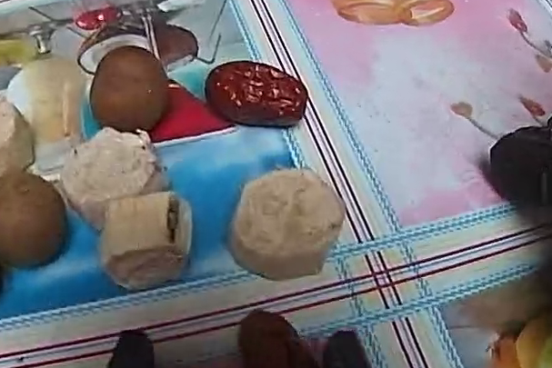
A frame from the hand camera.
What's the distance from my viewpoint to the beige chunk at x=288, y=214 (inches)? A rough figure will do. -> Approx. 5 inches
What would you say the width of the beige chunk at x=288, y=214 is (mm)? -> Approx. 25 millimetres
